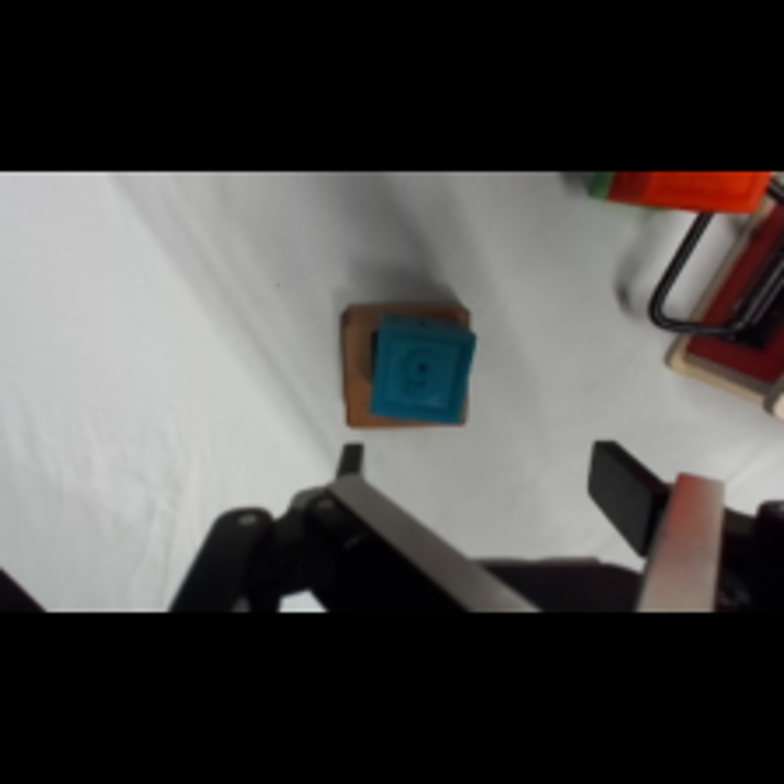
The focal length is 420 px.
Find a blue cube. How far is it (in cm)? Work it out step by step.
Pixel: (421, 365)
Edge pixels: (377, 365), (468, 375)
Apparent size = sqrt((468 - 377)^2 + (375 - 365)^2) = 92 px
Physical size: about 5.6 cm
Depth = focal length * physical size / apparent size = 420 * 5.6 / 92 = 25.6 cm
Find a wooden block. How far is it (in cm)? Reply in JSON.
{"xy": [362, 323], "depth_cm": 29.1}
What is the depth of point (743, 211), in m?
0.208
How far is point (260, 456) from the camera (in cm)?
36.4
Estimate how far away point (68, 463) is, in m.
0.365
